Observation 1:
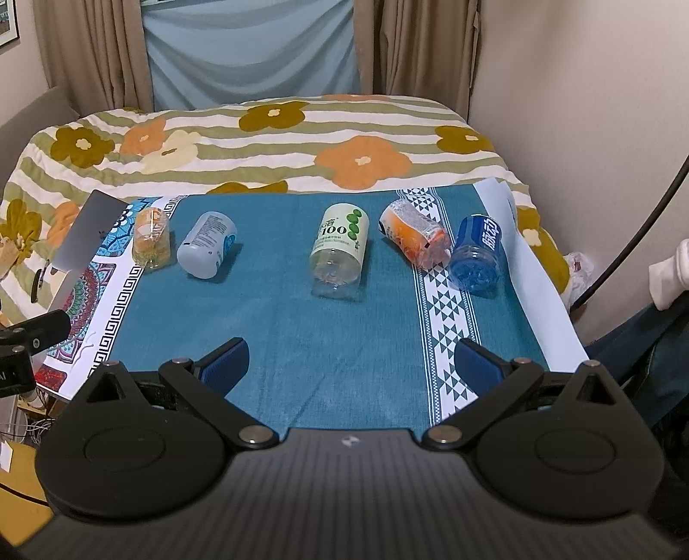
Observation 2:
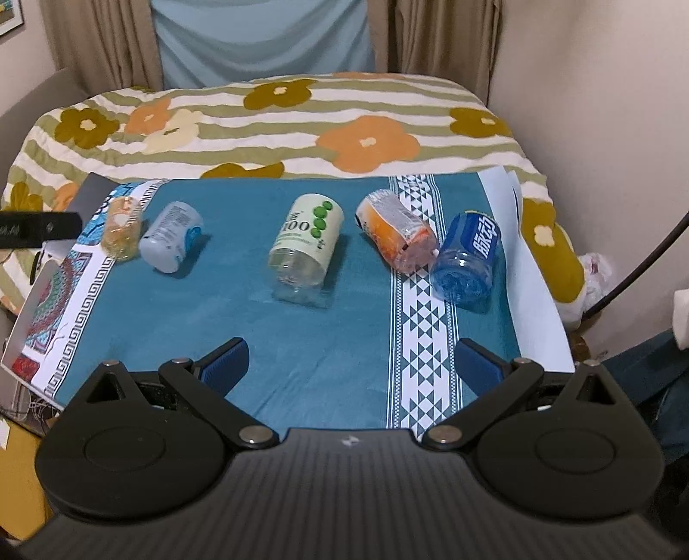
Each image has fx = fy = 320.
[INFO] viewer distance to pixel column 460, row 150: 789 mm
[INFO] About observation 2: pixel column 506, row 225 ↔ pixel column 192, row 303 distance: 381 mm
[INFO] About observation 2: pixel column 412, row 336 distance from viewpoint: 311 mm
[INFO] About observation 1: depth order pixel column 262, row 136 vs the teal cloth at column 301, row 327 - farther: pixel column 262, row 136
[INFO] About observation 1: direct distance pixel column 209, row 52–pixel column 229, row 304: 1525 mm
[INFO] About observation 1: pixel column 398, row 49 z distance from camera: 1206 mm
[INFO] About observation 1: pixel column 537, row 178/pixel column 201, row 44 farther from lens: pixel column 201, row 44
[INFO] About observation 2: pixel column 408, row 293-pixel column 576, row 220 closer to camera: pixel column 408, row 293
